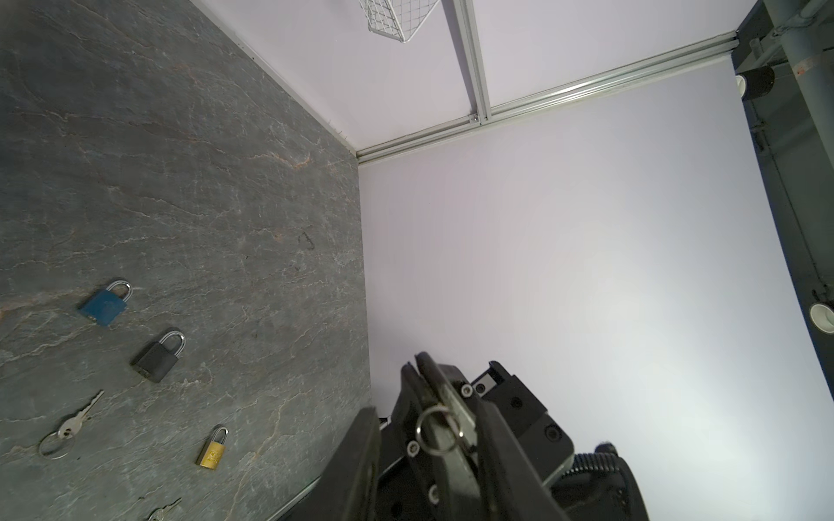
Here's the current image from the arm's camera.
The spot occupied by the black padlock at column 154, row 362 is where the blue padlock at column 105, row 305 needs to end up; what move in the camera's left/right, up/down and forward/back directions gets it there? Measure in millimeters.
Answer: right 21 mm, then down 63 mm, then forward 29 mm
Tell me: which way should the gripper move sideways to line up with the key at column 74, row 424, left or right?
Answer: left
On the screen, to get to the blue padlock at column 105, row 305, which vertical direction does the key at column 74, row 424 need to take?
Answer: up
